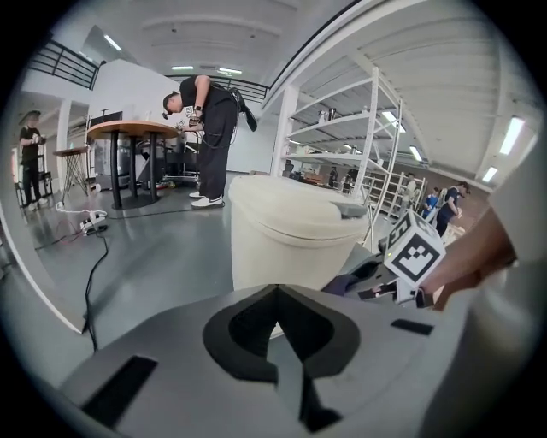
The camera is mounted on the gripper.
Of the bin located at [286, 230] and pixel [290, 276], which has the smaller depth?
Answer:
the bin located at [286, 230]
Let me know the depth of pixel [382, 278].
Answer:
about 159 mm
what depth is pixel [264, 151] at
Answer:
about 5376 mm
Determine whether pixel [349, 266] or pixel [197, 205] is closer to the camera.
Answer:
pixel [349, 266]
Pixel [220, 219] — depth?
Answer:
about 1006 mm
Tell me the distance from the camera to pixel [364, 268].
Answer:
about 223 mm
